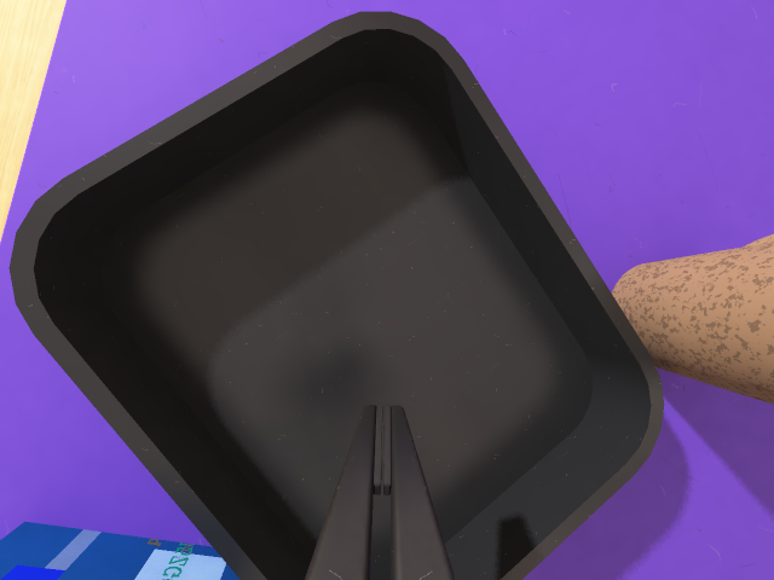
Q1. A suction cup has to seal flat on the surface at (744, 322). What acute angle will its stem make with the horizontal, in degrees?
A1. 4

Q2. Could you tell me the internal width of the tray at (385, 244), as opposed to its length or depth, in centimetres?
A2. 19.6

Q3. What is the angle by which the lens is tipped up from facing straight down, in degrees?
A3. 10

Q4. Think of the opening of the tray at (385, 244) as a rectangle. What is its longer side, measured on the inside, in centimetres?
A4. 24.3

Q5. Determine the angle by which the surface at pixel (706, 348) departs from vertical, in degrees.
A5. 4

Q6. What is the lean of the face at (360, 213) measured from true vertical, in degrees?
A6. 90

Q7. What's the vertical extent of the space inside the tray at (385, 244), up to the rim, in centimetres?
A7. 3.9

